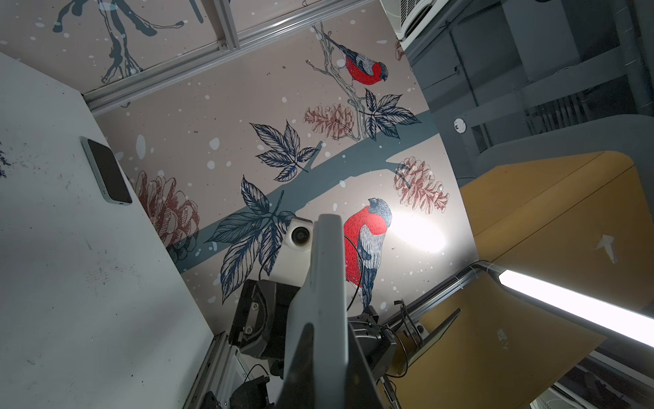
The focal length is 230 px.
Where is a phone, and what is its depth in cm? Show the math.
Pixel: (100, 156)
Opposite edges: (93, 141), (120, 203)
Apparent span = sqrt((120 - 93)**2 + (203 - 141)**2) = 68 px
Real span ~ 15.1 cm
Depth = focal length * real span / apparent span = 230 * 15.1 / 68 = 51.1 cm
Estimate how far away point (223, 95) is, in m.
0.71
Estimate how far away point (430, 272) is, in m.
0.87
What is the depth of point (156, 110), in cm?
67.8
